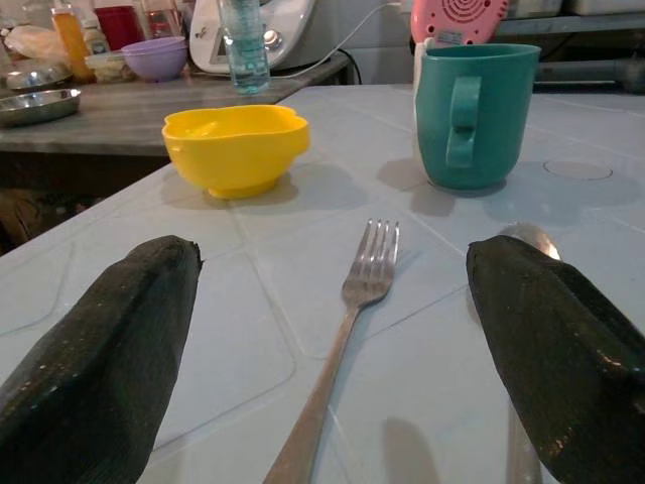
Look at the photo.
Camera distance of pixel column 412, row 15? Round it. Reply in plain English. 0.59 metres, roughly.
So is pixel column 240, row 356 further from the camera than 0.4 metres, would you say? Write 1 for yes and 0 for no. 0
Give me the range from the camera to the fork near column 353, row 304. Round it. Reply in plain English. 0.20 metres, roughly.
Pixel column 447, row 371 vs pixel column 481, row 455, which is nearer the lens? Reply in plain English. Pixel column 481, row 455 is closer to the camera.
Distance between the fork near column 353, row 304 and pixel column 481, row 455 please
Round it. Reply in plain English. Around 0.09 metres.
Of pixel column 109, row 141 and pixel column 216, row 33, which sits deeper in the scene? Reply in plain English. Pixel column 216, row 33 is deeper.
